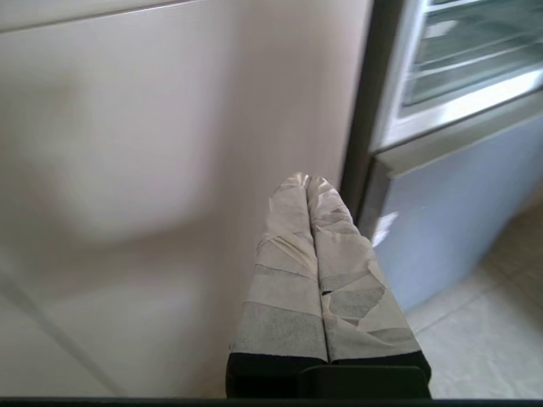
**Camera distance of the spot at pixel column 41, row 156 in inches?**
14.9 inches

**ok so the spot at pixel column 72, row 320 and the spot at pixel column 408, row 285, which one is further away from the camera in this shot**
The spot at pixel column 408, row 285

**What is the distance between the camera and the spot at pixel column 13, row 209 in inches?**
15.8 inches

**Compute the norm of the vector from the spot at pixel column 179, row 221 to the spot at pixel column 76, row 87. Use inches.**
9.4 inches

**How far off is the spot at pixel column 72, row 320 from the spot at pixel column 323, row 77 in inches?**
20.5 inches

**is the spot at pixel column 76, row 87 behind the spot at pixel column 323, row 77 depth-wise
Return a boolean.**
False

